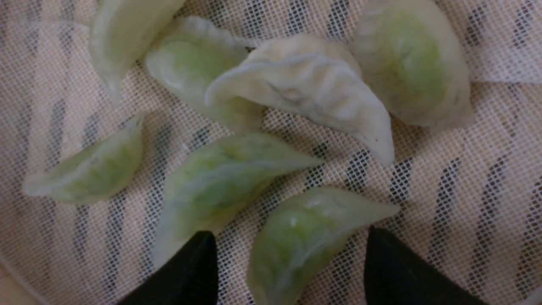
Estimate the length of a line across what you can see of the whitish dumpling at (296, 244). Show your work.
Actual size ≈ 4.4 cm
Endpoints: (249, 287), (355, 193)
Size in pixels = √((355 - 249)² + (287 - 193)²) = 142 px
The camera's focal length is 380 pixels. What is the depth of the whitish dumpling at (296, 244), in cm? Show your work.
Distance from the camera = focal length · actual size / size in pixels = 380 · 4.4 / 142 = 11.8 cm
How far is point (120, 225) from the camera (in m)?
0.137
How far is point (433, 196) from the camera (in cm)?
11.5
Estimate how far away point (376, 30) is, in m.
0.101
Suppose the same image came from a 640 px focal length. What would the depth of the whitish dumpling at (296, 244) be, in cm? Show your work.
Distance from the camera = focal length · actual size / size in pixels = 640 · 4.4 / 142 = 19.8 cm
